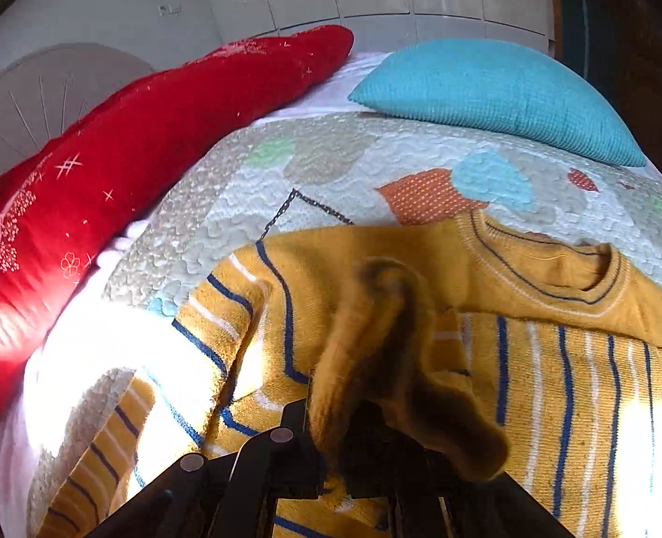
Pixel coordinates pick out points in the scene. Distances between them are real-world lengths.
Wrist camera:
As the crow flies, the spot at pixel (356, 93) to the spot at pixel (424, 477) is 37.9 cm.
The spot at pixel (94, 285) and the spot at pixel (371, 227) sit about 32.7 cm from each other.
The 3D distance between the spot at pixel (343, 142) and the spot at pixel (403, 141) comes to 7.0 cm.
Of the spot at pixel (424, 477) and the spot at pixel (343, 142), the one farther from the camera is the spot at pixel (343, 142).
Of the spot at pixel (371, 227) and the spot at pixel (403, 141), the more distant from the viewpoint is the spot at pixel (403, 141).
Relative to the camera, the spot at pixel (94, 285) sits at a depth of 26.6 cm.
Judging by eye, the spot at pixel (209, 208) is 29.3 cm from the camera.
